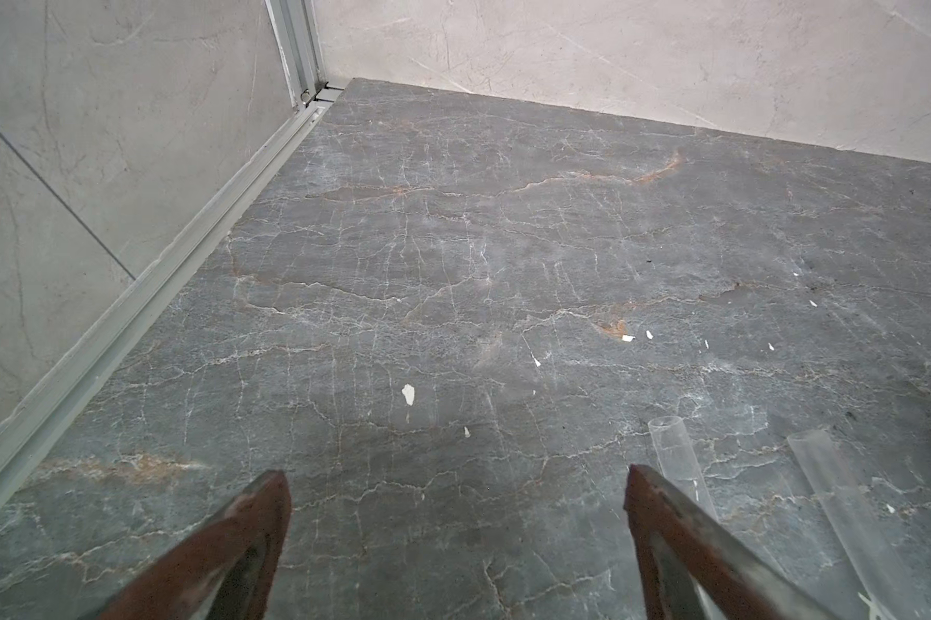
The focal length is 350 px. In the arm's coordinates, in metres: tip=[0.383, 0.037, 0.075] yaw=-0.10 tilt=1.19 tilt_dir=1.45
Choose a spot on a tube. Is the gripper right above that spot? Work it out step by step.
Tube: pixel (854, 526)
Going straight down, the gripper lands at: (448, 535)
Gap right in the picture ≈ 0.179 m
Gap up in the picture ≈ 0.004 m
Picture right, in the arm's axes = (cos(yaw), sin(yaw)) = (cos(-0.10), sin(-0.10)) = (0.995, -0.100)
Picture up, in the arm's axes = (-sin(yaw), cos(yaw)) = (0.100, 0.995)
Move = gap right × picture right + gap up × picture up = 0.179 × (0.995, -0.100) + 0.004 × (0.100, 0.995) = (0.179, -0.014) m
Target = tip + move = (0.383, 0.037) + (0.179, -0.014) = (0.562, 0.023) m
Length of the move = √(0.179² + (-0.014)²) = 0.180 m
Lined up (within 0.02 m)? 0.180 ≥ 0.02, so no
